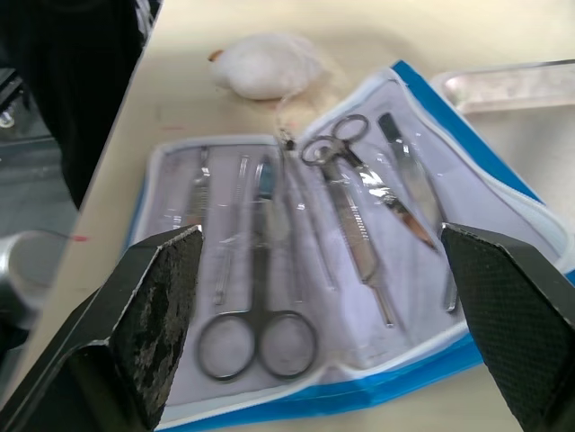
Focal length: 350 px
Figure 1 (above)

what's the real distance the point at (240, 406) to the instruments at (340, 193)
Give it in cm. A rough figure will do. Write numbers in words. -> Ten centimetres
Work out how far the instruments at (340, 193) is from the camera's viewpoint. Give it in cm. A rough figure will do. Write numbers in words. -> Seventeen centimetres
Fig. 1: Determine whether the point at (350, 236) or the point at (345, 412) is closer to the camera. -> The point at (345, 412)
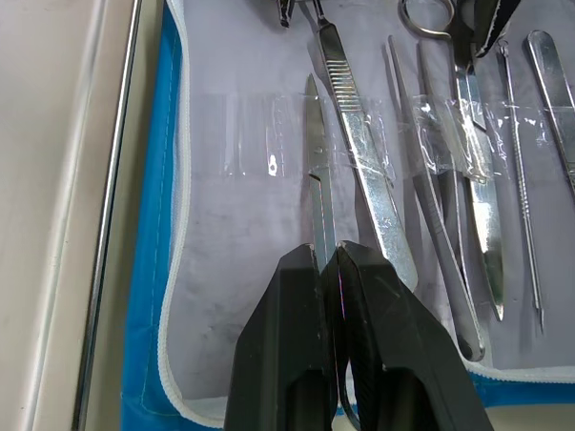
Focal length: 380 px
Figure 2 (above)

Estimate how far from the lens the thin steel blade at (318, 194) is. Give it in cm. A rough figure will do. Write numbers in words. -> Twelve centimetres
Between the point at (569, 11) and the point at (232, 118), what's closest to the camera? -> The point at (232, 118)
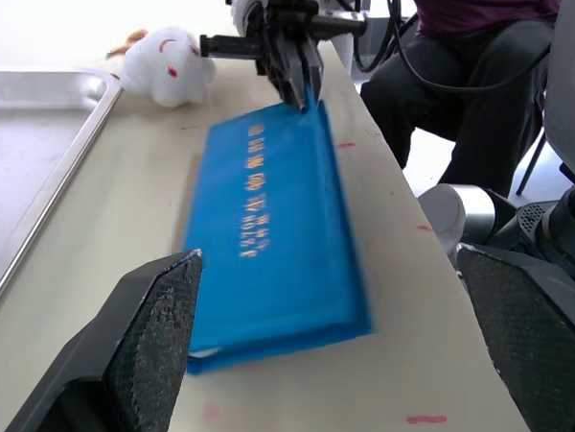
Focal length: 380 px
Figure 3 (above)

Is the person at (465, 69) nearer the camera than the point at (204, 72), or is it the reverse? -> The point at (204, 72)
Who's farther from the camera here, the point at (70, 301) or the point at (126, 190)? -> The point at (126, 190)
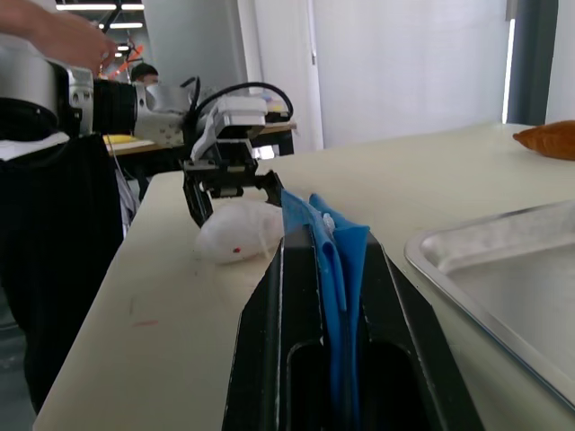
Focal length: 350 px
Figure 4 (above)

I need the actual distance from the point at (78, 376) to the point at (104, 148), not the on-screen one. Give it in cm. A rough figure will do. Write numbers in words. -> Seventy-six centimetres
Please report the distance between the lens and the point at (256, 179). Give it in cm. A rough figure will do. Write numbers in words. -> Thirty-four centimetres
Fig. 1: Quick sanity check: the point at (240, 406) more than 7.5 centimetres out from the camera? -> Yes
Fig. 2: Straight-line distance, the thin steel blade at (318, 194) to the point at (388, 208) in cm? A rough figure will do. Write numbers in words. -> Two centimetres
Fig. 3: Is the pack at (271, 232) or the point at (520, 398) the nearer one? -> The point at (520, 398)
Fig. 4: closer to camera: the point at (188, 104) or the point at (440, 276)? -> The point at (440, 276)
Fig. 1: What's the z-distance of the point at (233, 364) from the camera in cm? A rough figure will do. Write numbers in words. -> Thirteen centimetres
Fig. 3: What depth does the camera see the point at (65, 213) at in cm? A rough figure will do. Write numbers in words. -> Twenty-four centimetres
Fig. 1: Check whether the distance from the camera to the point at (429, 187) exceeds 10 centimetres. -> Yes
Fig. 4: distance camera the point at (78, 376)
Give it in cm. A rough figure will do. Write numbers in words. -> Twenty-one centimetres
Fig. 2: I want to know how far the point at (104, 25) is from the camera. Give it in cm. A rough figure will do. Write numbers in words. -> Sixteen centimetres
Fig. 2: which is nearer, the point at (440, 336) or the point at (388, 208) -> The point at (440, 336)
